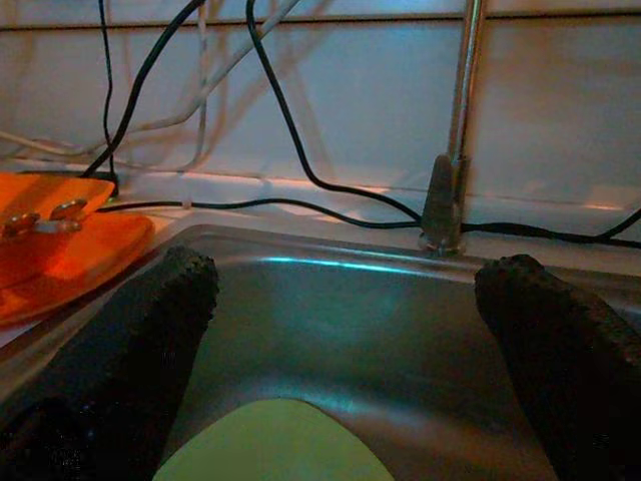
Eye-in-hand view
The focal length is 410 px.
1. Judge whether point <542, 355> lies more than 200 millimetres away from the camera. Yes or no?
No
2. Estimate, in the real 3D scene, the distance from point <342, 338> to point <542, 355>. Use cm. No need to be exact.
32 centimetres
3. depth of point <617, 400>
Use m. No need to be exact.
0.06 metres
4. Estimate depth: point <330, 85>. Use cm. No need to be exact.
39 centimetres
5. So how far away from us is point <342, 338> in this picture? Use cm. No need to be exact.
39 centimetres
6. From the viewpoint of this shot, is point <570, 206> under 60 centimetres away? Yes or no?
Yes
